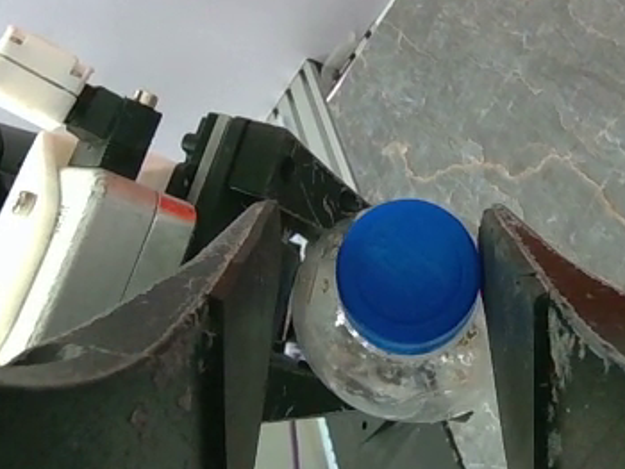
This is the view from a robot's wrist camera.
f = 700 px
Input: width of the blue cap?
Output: approximately 0.030m
